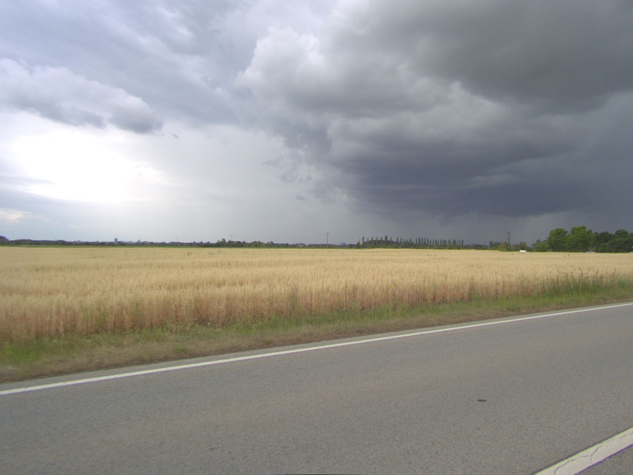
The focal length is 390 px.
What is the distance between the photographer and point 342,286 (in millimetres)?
9117

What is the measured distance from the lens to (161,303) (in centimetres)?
723

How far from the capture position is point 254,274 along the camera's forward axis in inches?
382

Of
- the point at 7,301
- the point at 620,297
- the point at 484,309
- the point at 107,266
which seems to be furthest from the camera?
the point at 620,297

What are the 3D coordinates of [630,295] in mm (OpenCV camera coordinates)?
(10025, 1772, 12296)

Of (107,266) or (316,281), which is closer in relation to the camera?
(316,281)

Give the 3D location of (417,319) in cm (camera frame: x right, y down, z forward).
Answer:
(203, 158, 779)

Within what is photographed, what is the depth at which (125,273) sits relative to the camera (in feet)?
32.8

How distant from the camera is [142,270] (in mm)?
9893

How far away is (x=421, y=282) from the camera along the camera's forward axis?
10.3 metres

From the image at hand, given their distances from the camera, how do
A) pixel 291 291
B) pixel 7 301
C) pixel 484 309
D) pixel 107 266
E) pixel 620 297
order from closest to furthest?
pixel 7 301, pixel 291 291, pixel 484 309, pixel 107 266, pixel 620 297

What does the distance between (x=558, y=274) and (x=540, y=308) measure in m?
4.67

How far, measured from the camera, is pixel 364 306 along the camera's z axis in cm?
895

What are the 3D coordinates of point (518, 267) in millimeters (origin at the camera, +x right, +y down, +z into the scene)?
(7428, 1051, 14189)

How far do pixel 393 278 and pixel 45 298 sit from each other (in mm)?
7468

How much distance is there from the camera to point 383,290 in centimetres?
961

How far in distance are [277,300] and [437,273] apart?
532 cm

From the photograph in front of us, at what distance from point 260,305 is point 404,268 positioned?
551cm

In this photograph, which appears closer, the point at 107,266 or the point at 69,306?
the point at 69,306

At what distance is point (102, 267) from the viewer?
11344mm

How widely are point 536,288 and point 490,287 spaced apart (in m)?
2.26

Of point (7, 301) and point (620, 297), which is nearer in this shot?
point (7, 301)

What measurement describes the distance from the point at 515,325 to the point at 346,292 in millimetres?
3515
